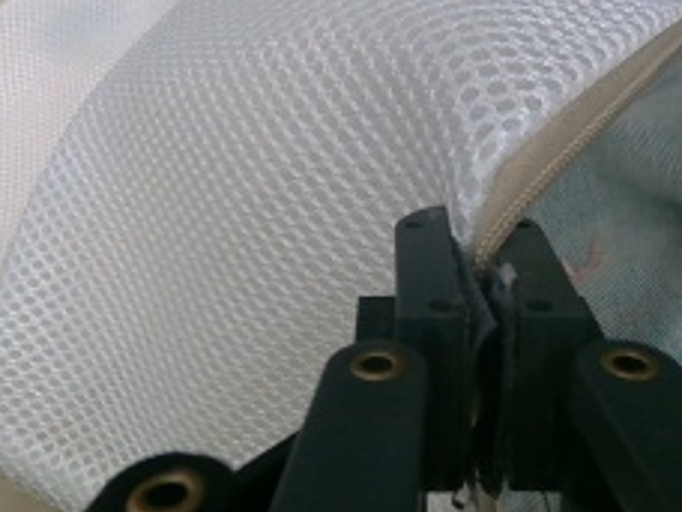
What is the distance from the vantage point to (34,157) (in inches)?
12.28

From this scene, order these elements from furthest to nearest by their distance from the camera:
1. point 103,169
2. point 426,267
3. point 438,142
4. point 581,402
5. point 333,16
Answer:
point 103,169, point 333,16, point 438,142, point 426,267, point 581,402

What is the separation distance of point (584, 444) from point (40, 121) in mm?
320

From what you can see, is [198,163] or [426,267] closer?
[426,267]

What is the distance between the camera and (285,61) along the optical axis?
0.162 meters

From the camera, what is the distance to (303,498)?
5.6 cm

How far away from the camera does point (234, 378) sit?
0.173 meters

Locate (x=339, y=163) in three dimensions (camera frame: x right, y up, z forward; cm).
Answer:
(0.0, 2.1, 14.9)

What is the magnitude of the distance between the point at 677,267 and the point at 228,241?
13.0cm

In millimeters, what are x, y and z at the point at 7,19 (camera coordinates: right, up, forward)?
(-184, 132, 373)

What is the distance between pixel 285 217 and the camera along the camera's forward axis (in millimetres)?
161

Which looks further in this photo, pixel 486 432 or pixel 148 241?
pixel 148 241

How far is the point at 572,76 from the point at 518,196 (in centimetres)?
2.7

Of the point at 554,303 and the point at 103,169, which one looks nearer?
the point at 554,303

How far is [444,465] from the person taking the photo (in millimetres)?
79

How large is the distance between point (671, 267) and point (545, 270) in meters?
0.122

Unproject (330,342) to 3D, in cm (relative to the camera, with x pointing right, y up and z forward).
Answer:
(-0.2, -2.0, 15.5)

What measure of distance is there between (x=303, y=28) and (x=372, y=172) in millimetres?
47

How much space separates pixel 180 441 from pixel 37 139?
7.81 inches

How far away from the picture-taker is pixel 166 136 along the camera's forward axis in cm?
18.1

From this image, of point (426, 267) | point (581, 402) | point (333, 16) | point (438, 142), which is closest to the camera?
point (581, 402)

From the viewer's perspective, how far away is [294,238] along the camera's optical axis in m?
0.159

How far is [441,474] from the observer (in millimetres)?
79
